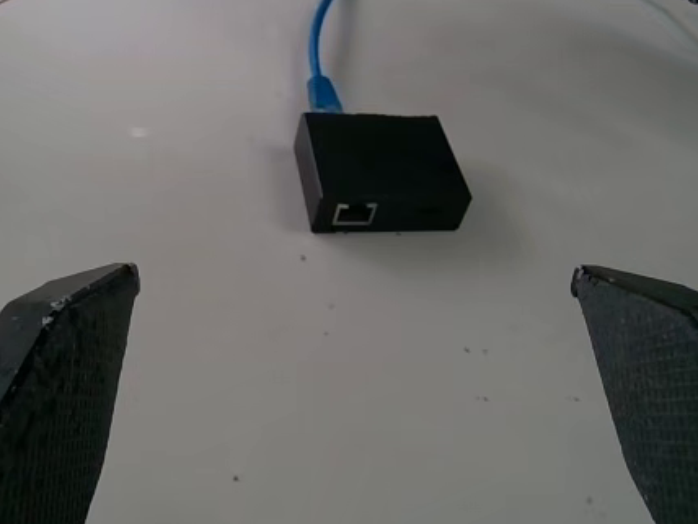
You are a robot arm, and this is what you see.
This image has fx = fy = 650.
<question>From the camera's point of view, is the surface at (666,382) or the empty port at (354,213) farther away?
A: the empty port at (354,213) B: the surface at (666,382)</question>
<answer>A</answer>
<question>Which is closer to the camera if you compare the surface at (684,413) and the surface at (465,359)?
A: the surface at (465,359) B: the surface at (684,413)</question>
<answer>B</answer>
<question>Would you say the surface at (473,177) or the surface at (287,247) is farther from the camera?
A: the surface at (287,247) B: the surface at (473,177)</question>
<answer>B</answer>
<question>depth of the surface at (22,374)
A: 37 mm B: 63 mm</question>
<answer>B</answer>
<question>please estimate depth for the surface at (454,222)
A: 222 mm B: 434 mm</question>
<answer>A</answer>
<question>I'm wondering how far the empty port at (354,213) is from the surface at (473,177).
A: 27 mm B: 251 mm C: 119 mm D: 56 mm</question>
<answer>D</answer>
